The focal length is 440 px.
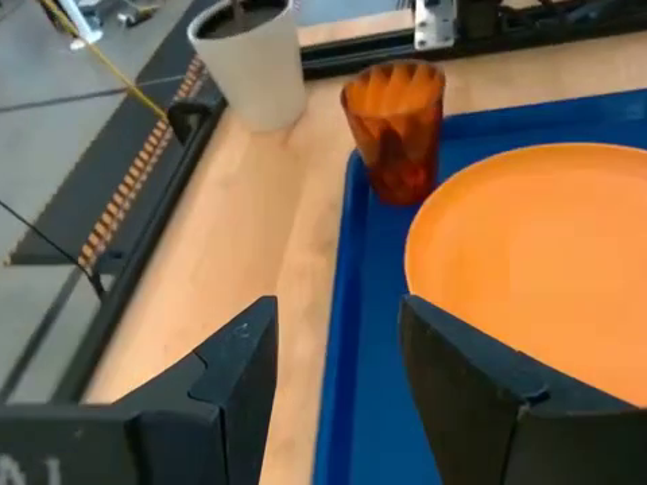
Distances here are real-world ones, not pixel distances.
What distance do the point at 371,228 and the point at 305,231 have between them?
6.9 cm

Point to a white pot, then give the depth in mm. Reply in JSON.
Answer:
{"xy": [251, 61], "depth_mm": 489}

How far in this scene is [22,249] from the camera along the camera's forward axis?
1818mm

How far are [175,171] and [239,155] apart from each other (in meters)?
0.084

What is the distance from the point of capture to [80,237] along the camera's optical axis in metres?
1.757

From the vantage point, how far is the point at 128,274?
450 mm

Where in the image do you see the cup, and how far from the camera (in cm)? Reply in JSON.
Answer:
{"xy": [395, 128], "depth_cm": 37.5}

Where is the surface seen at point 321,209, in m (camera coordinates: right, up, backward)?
(-0.003, 0.035, -0.467)

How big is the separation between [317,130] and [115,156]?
75.00 inches

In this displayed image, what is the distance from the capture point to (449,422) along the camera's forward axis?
3.14 inches

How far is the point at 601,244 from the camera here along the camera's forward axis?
352 millimetres

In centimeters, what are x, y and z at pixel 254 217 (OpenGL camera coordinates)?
(-7.8, 2.8, -48.2)

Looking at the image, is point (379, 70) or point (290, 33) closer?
point (379, 70)

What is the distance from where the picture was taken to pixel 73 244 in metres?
1.741

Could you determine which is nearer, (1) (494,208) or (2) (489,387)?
(2) (489,387)

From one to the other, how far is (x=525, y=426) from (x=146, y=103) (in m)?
2.742

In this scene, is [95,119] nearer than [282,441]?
No

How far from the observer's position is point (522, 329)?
326mm

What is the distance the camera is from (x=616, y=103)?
45.0cm
